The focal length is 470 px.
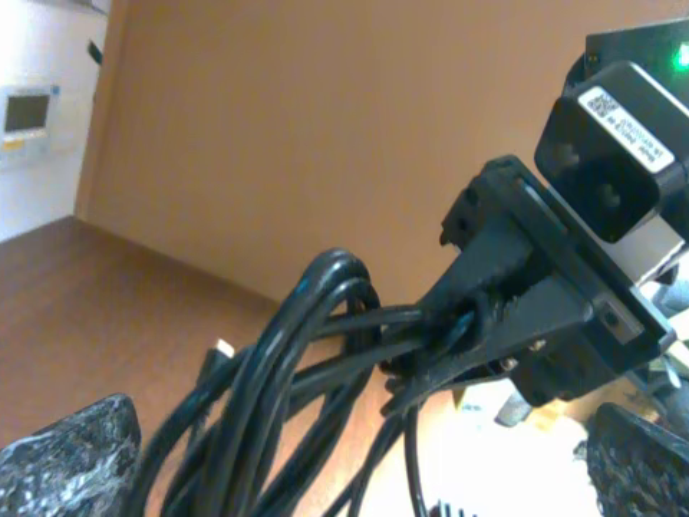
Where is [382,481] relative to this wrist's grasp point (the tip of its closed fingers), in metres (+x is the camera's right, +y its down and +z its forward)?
(0.047, 0.264, 0.522)

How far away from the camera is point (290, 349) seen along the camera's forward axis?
0.340 feet

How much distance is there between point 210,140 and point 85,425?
0.828 metres

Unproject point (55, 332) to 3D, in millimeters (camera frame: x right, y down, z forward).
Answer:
(-383, 98, 639)

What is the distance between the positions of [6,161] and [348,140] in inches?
20.01

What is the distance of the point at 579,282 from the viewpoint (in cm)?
17.1

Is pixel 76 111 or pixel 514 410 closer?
pixel 76 111

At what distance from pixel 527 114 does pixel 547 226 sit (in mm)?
649

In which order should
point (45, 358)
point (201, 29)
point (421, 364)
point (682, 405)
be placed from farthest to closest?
point (682, 405) > point (201, 29) > point (45, 358) > point (421, 364)

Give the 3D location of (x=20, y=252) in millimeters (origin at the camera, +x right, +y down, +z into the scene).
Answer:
(-510, -10, 763)

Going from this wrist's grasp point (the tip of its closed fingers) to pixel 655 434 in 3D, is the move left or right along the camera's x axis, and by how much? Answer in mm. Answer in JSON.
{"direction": "right", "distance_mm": 47}

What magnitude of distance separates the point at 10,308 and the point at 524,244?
27.69 inches

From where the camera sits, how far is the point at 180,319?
2.499 ft

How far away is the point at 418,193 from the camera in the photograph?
0.821 metres

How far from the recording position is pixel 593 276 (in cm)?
17.4

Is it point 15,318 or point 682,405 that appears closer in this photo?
point 15,318

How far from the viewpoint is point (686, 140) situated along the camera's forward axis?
12.3 cm

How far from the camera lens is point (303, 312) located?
107 mm

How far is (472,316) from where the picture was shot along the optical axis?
165 millimetres

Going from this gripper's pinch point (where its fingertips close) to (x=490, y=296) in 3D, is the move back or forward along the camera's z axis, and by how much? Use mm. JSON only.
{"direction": "forward", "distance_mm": 74}

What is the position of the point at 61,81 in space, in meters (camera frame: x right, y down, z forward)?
(-0.441, -0.277, 0.750)

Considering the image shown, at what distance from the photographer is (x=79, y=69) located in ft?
2.572

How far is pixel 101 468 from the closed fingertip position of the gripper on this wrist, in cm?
4.9

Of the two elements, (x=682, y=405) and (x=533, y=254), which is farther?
(x=682, y=405)

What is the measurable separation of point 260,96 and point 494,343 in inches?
29.23

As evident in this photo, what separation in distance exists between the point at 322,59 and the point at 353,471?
633 millimetres

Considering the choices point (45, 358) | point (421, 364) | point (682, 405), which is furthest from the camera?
point (682, 405)
